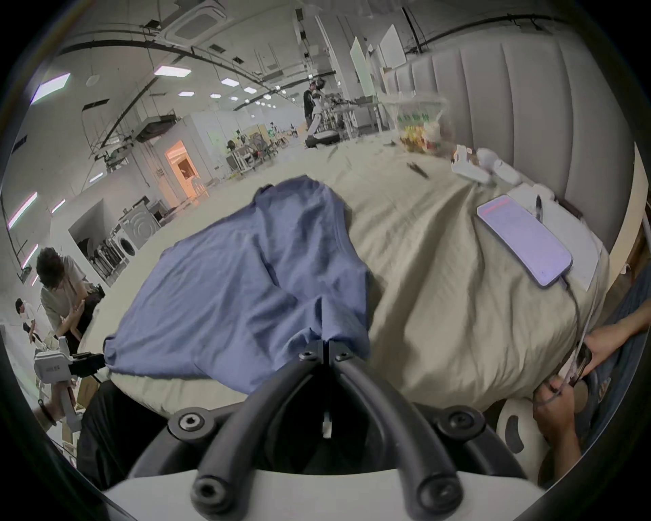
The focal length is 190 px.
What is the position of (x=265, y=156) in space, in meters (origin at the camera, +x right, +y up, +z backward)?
(-1.988, 3.424, -5.568)

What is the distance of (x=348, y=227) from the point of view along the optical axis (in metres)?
0.301

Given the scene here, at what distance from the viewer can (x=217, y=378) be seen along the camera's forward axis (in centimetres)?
17.3

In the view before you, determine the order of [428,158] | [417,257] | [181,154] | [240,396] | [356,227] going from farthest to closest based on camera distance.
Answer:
1. [181,154]
2. [428,158]
3. [356,227]
4. [417,257]
5. [240,396]

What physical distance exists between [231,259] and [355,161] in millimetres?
469

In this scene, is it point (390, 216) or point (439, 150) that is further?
point (439, 150)

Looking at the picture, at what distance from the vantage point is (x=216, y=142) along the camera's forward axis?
17.296 feet

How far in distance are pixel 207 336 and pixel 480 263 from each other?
1.172 feet

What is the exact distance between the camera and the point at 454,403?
9.9 centimetres

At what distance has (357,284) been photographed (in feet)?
0.660

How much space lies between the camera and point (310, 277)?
0.239 meters

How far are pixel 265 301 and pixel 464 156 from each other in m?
0.472

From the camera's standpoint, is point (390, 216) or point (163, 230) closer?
point (390, 216)

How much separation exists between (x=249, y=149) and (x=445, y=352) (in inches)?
268.98

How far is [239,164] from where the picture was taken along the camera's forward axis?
5276 millimetres

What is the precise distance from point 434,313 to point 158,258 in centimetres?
84.8

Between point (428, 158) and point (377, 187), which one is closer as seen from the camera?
point (377, 187)

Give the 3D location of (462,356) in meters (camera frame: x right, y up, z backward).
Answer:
(0.115, -0.080, -0.121)

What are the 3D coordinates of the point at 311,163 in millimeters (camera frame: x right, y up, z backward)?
(-59, 388, -710)

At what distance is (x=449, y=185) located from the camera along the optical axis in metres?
0.307

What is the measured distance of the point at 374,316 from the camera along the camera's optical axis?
17.8 cm

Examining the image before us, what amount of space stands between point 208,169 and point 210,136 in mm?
1218

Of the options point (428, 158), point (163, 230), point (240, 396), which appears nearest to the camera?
point (240, 396)
